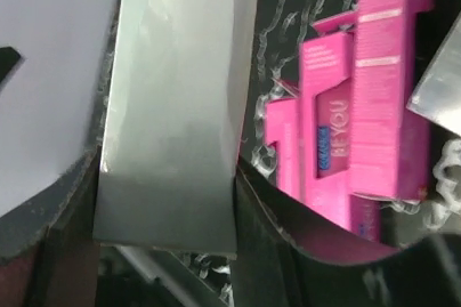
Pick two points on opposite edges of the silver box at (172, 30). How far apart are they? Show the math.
Actual span ≈ 3.7 cm
Edges: (118, 26), (251, 38)
Apparent span = √((251 − 118)² + (38 − 26)²) = 134 px
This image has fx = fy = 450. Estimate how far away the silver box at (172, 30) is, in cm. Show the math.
Distance from the camera = focal length × actual span ÷ apparent span = 450 × 3.7 ÷ 134 = 12.4 cm
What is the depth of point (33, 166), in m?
0.761
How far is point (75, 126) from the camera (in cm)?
78.1
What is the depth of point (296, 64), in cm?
38.3
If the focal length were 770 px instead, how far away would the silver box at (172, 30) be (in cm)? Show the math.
Distance from the camera = focal length × actual span ÷ apparent span = 770 × 3.7 ÷ 134 = 21.3 cm
